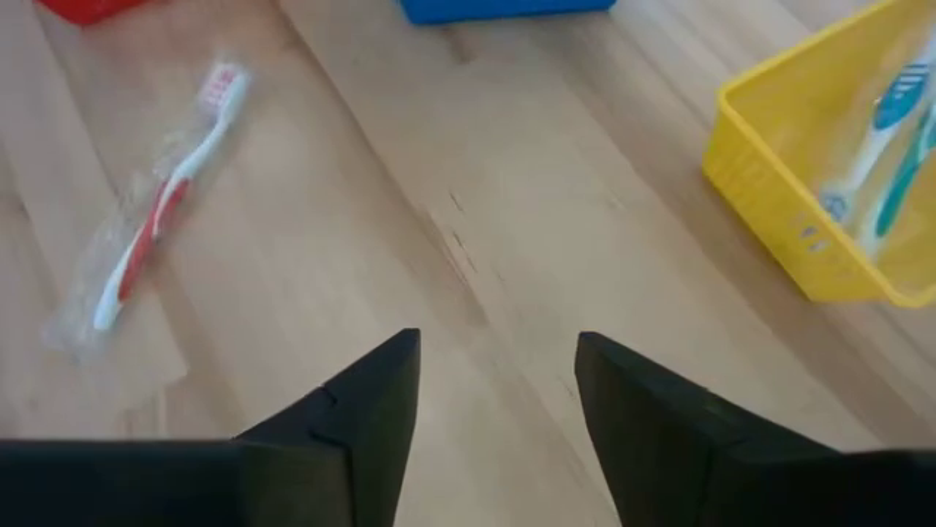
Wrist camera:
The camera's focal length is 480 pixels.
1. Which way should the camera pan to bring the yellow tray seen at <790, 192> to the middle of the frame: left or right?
right
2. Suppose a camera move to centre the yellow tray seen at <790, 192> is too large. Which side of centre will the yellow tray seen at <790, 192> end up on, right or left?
left
